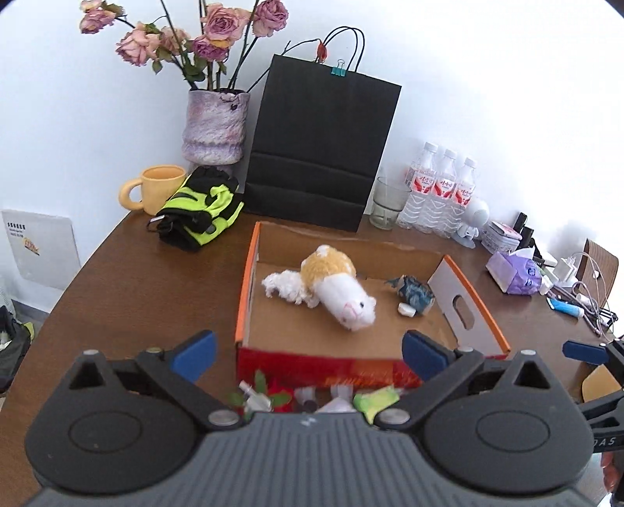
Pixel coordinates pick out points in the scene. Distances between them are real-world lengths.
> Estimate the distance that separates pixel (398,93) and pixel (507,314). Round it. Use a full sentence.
The real-world distance between pixel (398,93) and pixel (507,314) is approximately 0.49 m.
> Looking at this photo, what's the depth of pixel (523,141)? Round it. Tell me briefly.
Along the camera's viewing axis, pixel (523,141) is 0.62 m out.
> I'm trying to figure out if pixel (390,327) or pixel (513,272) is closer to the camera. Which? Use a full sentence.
Of pixel (390,327) and pixel (513,272), the camera is closer to pixel (390,327).
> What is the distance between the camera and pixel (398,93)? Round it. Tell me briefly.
Pixel (398,93) appears at a camera distance of 0.46 m.
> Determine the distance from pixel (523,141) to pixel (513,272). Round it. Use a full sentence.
In the real scene, pixel (523,141) and pixel (513,272) are separated by 0.42 m, point to point.
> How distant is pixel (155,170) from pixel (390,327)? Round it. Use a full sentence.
The actual distance between pixel (390,327) and pixel (155,170) is close to 0.53 m.
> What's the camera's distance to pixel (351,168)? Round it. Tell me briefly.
Pixel (351,168) lies at roughly 0.55 m from the camera.
